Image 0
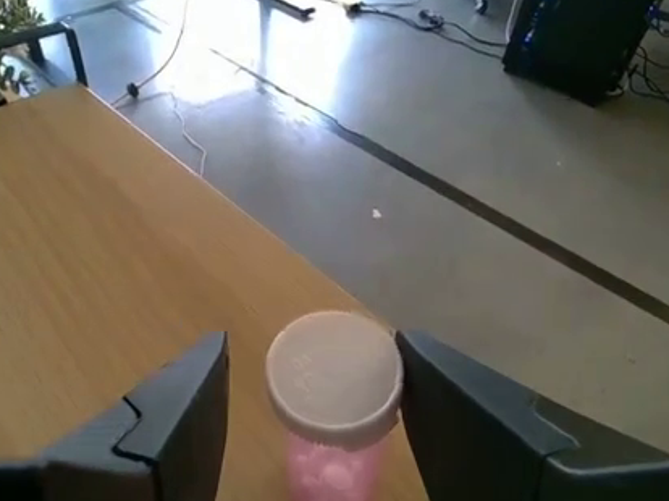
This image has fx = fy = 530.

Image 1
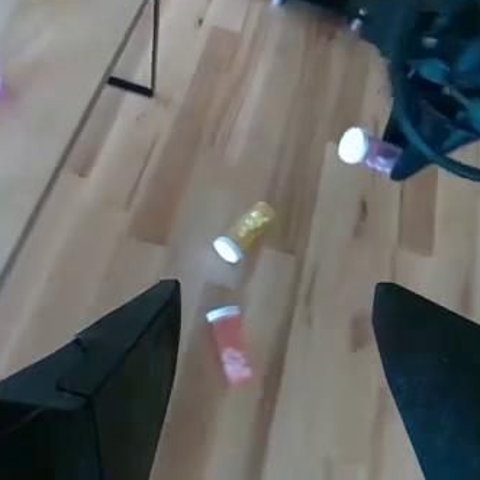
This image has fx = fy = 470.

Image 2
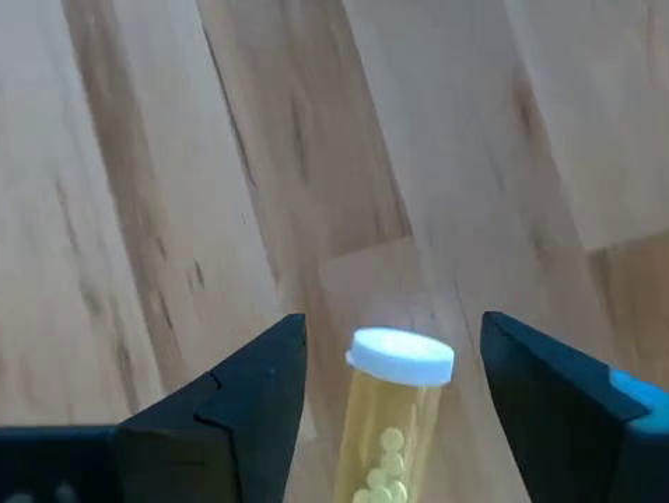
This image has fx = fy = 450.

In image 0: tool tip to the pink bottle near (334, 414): 20 millimeters
